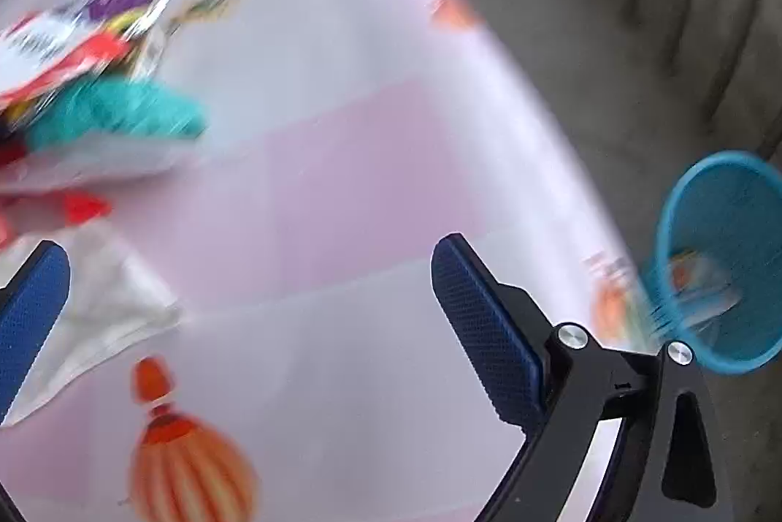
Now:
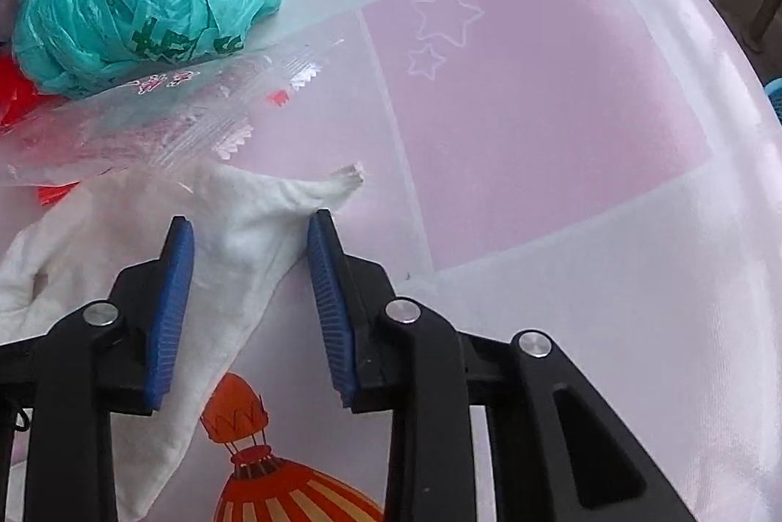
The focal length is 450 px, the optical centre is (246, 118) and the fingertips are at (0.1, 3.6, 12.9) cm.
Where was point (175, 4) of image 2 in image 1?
[130, 118]
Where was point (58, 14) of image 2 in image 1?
[54, 119]
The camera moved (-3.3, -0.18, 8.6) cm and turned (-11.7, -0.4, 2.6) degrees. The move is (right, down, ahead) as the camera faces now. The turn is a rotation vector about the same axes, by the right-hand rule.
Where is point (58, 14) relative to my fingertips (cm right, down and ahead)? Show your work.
In image 1: (54, 119)
Lens distortion: too large to triangulate
Depth ~ 15.5 cm
Right of the camera ~ -7.1 cm
Down from the camera ~ -3.9 cm
Offset = (right, down, depth) - fingertips = (-7.1, -3.9, 15.5) - (0.1, 3.6, 12.9) = (-7.2, -7.5, 2.6) cm
Between the fingers? no
